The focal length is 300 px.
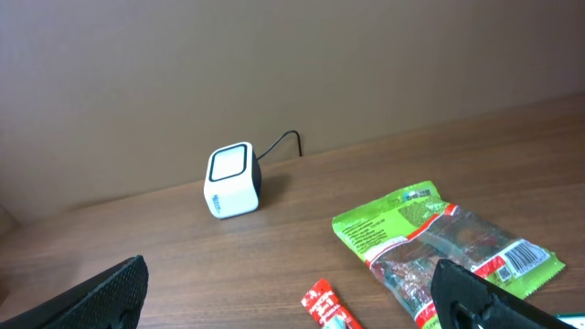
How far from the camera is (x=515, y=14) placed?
0.478 m

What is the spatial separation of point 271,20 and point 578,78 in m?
0.544

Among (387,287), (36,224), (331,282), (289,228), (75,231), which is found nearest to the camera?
(387,287)

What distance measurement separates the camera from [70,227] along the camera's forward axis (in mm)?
712

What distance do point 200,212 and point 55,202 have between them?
54.7 cm

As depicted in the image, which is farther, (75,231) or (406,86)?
(75,231)

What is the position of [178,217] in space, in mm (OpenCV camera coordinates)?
(-216, 104, 576)

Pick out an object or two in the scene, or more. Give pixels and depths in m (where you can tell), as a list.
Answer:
- barcode (525, 256): 0.253 m
- cable (299, 142)

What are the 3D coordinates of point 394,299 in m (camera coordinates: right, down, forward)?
(0.100, 0.129, 0.281)

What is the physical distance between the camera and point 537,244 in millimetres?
283

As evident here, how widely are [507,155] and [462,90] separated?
17.8 cm

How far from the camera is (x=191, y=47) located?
0.569 metres

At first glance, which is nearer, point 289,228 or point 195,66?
point 289,228

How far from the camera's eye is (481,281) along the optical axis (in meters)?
0.075

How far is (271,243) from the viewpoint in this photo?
0.414 metres

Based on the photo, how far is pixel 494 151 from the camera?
0.439 meters

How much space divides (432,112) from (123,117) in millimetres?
659

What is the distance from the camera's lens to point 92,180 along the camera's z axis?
2.506 feet
